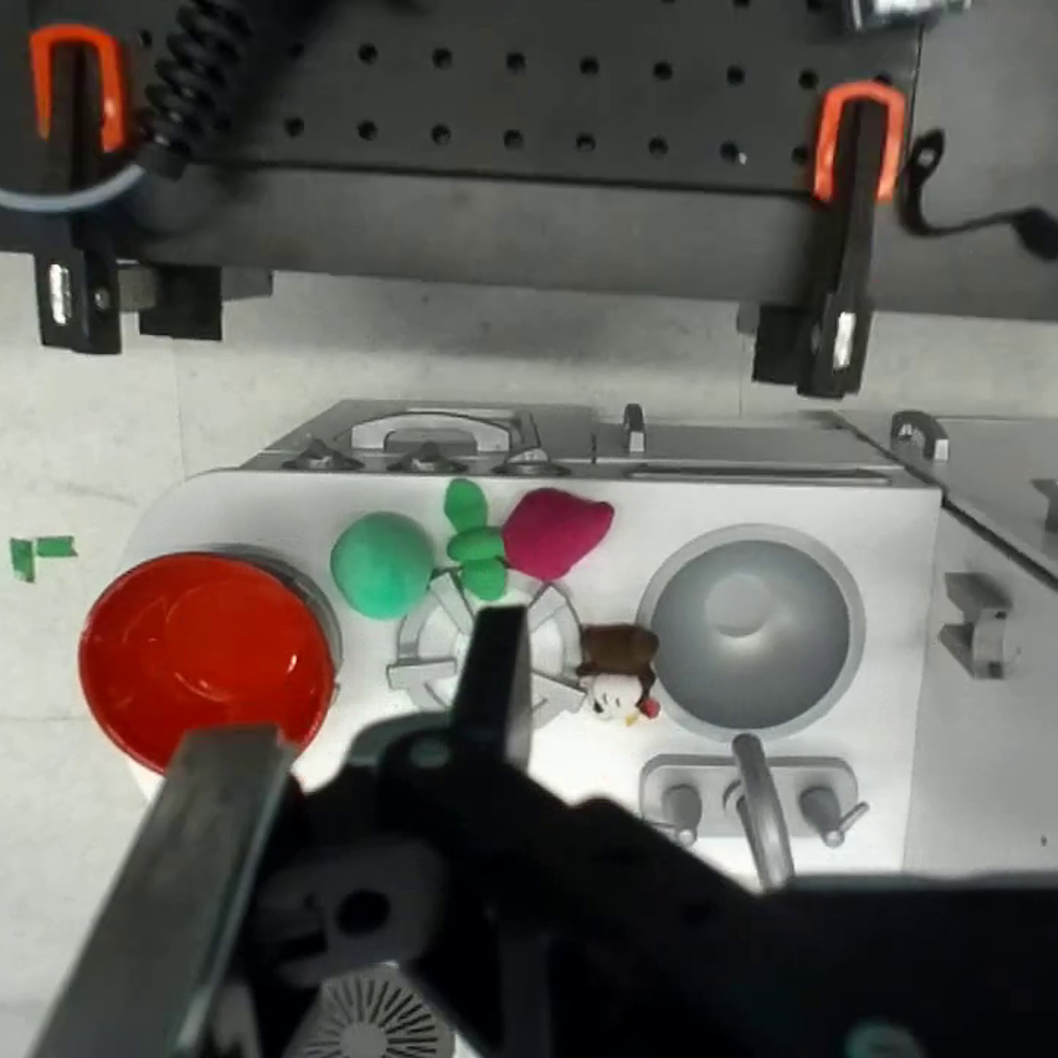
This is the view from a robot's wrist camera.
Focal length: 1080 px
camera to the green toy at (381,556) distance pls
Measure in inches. 27.2 in
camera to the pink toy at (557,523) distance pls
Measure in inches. 27.9 in
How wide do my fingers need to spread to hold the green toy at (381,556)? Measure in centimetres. 6.7 cm
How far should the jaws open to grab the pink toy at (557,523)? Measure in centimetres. 6.5 cm
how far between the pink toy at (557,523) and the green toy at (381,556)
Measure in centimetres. 11.5 cm
